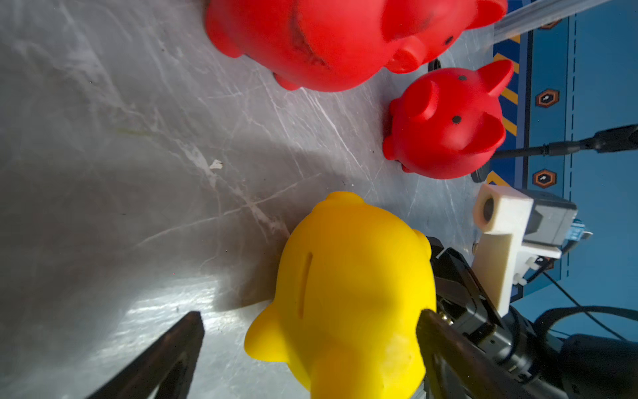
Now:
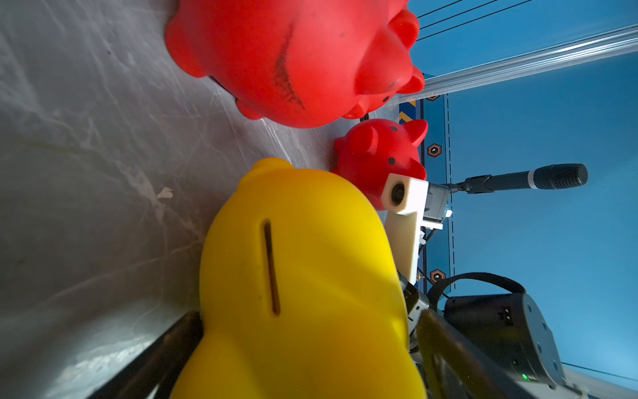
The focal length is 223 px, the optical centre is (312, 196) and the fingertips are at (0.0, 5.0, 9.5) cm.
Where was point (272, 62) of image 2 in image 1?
[286, 25]
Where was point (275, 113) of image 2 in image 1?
[305, 79]
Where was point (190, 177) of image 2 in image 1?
[235, 149]
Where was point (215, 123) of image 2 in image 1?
[255, 98]
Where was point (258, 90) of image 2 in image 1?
[282, 58]
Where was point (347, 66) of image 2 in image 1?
[368, 9]
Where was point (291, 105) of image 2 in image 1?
[316, 68]
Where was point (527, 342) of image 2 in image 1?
out of view
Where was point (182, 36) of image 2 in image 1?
[217, 21]
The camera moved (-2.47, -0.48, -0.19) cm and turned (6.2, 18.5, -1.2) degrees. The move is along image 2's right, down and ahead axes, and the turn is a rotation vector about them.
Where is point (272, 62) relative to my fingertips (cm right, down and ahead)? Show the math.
Match in image 1: (286, 25)
Lens distortion: small
Without the rotation = (286, 25) rotated by (-6.2, -18.5, 1.2) degrees = (216, 46)
Parallax in x = 216 − 272 = -56 px
Pixels from centre = 216 − 312 = -96 px
Depth = (focal length × move right − pixels from centre × move ahead) / parallax = (223 × (-2.47) − (-96) × (-0.19)) / (-56) = (-550.81 − 18.24) / (-56) = -569.05 / (-56) = 10.2 cm
Right of the camera ≈ -1.8 cm
Down from the camera ≈ -5.7 cm
Offset = (right, down, depth) − fingertips = (-1.8, -5.7, 10.2) − (0.0, 5.0, 9.5) = (-1.8, -10.7, 0.7) cm
Between the fingers? no
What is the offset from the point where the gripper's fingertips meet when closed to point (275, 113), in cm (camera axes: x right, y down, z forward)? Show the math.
Match in image 1: (305, 79)
Lens distortion: small
Without the rotation = (305, 79) rotated by (-6.2, -18.5, 1.2) degrees = (234, 101)
Parallax in x = 234 − 275 = -41 px
Pixels from centre = 234 − 312 = -78 px
Depth = (focal length × move right − pixels from centre × move ahead) / parallax = (223 × (-2.47) − (-78) × (-0.19)) / (-41) = (-550.81 − 14.82) / (-41) = -565.63 / (-41) = 13.8 cm
Right of the camera ≈ -2.2 cm
Down from the camera ≈ -4.8 cm
Offset = (right, down, depth) − fingertips = (-2.2, -4.8, 13.8) − (0.0, 5.0, 9.5) = (-2.2, -9.8, 4.3) cm
Between the fingers? no
